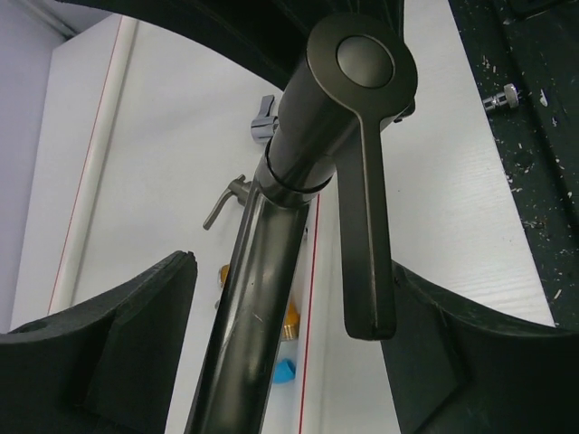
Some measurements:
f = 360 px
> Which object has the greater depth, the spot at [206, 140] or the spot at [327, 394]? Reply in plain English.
Checking the spot at [206, 140] against the spot at [327, 394], the farther from the camera turns out to be the spot at [206, 140].
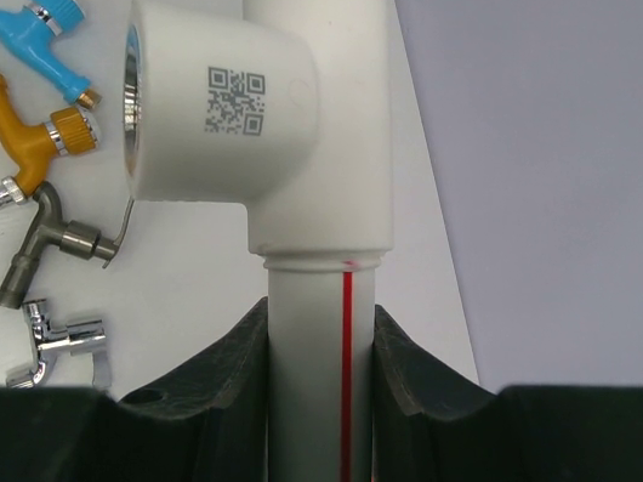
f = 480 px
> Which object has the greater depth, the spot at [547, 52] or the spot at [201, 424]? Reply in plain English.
Checking the spot at [547, 52] against the spot at [201, 424], the farther from the camera turns out to be the spot at [547, 52].
